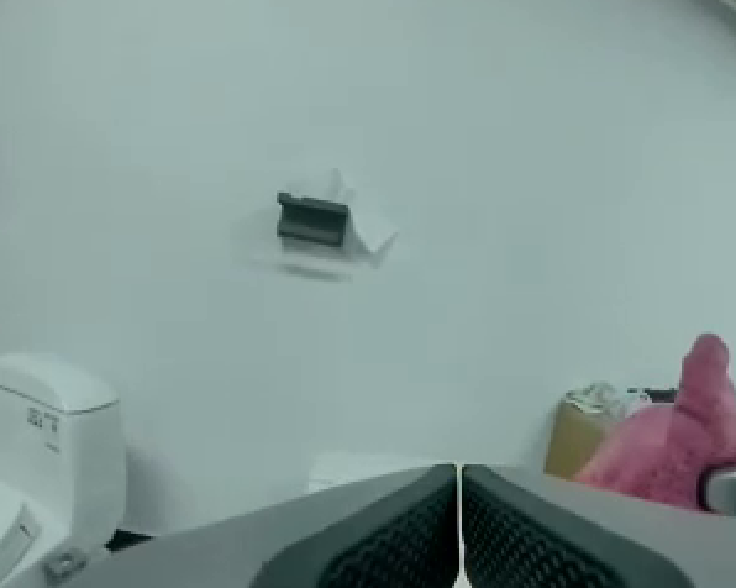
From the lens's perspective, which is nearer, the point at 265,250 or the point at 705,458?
the point at 705,458

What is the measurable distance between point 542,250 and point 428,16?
78.8 centimetres

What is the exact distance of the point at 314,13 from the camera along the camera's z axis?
927 mm

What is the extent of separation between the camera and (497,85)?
3.163 ft

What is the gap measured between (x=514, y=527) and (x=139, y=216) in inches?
43.55

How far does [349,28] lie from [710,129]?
4.664ft

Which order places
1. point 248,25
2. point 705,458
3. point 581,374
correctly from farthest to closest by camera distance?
1. point 581,374
2. point 248,25
3. point 705,458

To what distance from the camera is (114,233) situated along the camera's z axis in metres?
0.940

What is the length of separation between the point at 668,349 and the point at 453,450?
0.864m

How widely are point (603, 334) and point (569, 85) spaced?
2.730 feet

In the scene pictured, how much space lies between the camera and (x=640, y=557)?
1.87 inches

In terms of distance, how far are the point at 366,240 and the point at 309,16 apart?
2.203 feet

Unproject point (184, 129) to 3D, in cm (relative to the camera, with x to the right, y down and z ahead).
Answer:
(-50.0, -42.4, 93.3)

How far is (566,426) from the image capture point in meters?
0.962

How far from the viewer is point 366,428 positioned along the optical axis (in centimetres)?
100.0

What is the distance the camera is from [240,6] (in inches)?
36.04

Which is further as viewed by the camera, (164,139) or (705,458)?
(164,139)

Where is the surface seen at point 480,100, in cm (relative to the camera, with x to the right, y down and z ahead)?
(30.4, -56.6, 96.4)

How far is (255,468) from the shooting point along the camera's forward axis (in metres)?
0.990

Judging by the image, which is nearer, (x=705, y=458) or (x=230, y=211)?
(x=705, y=458)

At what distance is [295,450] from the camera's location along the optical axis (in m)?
0.993

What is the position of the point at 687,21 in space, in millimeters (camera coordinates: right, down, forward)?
(1286, -1201, 981)

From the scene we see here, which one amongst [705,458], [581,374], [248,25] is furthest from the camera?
[581,374]
